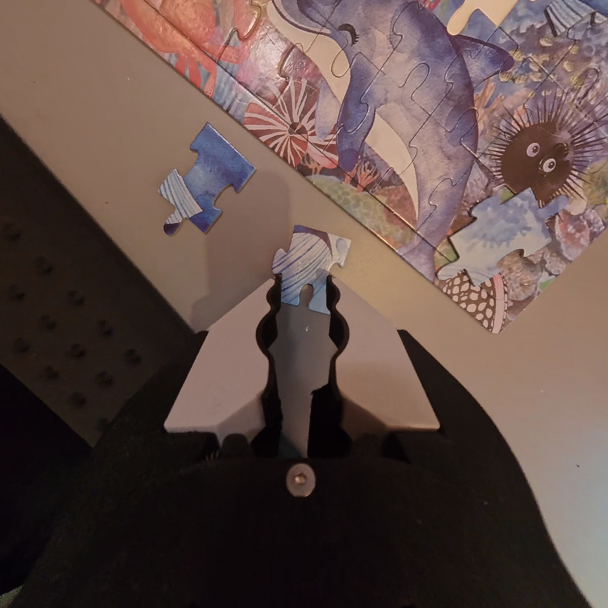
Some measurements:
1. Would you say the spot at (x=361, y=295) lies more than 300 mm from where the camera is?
no
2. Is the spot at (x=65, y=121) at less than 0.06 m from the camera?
no
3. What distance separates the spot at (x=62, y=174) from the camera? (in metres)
0.142 m
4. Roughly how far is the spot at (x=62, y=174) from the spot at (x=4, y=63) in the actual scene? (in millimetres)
55 mm
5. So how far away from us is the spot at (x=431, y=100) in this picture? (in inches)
5.2 in
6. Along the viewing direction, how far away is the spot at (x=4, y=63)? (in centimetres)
13.1 cm
